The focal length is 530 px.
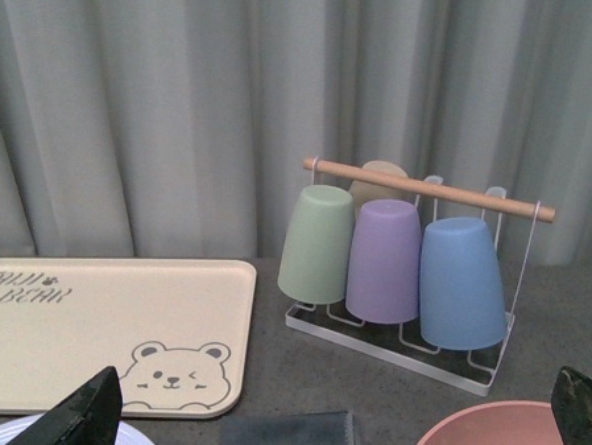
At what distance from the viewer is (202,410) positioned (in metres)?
0.479

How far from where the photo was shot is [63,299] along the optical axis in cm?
65.2

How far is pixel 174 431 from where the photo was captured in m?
0.462

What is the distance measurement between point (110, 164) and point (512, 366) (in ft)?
1.755

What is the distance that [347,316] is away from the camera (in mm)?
598

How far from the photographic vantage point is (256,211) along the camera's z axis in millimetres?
739

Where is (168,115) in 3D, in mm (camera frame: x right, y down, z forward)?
(-156, -129, 648)

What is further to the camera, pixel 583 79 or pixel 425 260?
pixel 583 79

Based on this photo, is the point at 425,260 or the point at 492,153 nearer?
the point at 425,260

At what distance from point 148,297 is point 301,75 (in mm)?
332

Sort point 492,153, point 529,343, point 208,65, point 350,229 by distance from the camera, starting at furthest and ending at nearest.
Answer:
point 492,153
point 208,65
point 529,343
point 350,229

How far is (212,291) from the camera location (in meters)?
0.667

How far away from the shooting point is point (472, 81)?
66.4 cm

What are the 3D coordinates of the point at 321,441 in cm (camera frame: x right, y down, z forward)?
(2.1, 18.8, 43.7)

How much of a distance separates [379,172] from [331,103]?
5.73 inches

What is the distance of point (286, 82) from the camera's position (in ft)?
2.150

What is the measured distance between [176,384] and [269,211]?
0.980ft

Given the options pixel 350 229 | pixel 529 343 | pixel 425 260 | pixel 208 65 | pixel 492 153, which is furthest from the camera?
pixel 492 153

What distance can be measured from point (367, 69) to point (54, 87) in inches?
14.85

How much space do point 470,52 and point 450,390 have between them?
0.403 meters

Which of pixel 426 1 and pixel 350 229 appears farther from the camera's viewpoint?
pixel 426 1

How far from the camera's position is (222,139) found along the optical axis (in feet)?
2.190

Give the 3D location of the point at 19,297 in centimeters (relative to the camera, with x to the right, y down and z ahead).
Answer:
(-35.4, 9.6, 65.5)
